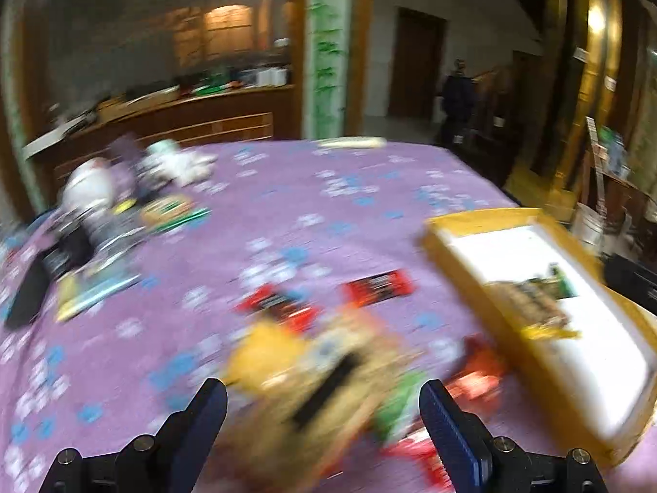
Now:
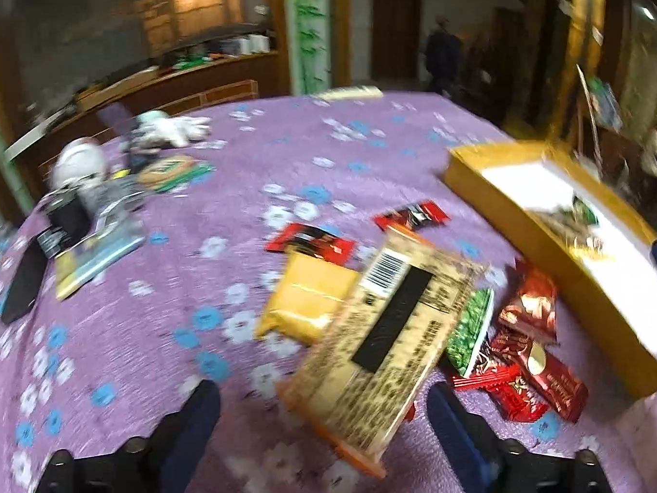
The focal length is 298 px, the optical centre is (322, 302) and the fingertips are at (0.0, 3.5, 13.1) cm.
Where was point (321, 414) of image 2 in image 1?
[257, 461]
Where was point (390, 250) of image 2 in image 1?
[337, 330]
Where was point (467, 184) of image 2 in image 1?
[439, 253]
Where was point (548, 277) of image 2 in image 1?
[500, 354]
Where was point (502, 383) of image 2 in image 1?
[425, 454]
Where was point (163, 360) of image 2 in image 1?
[141, 394]
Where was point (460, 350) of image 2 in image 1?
[385, 423]
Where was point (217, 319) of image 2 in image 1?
[189, 366]
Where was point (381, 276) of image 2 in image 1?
[326, 352]
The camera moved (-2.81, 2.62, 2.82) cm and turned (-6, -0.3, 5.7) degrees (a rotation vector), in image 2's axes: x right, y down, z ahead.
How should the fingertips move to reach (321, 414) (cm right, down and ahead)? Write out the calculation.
In image 1: (257, 461)
Lens distortion: too large to triangulate
Depth: about 12.9 cm
Right of the camera: about 0.0 cm
Down from the camera: about 5.1 cm
From the fingertips = (right, down, depth) - fingertips = (0.0, 5.1, 12.9) - (0.0, 3.5, 13.1) = (0.0, 1.6, -0.2) cm
Between the fingers? maybe
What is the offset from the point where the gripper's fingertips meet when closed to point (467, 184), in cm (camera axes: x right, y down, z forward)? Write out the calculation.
In image 1: (439, 253)
Lens distortion: too large to triangulate
Depth: about 26.4 cm
Right of the camera: about 14.9 cm
Down from the camera: about -12.2 cm
From the fingertips = (right, down, depth) - fingertips = (14.9, -12.2, 26.4) - (0.0, 3.5, 13.1) = (14.9, -15.7, 13.3) cm
Between the fingers? no
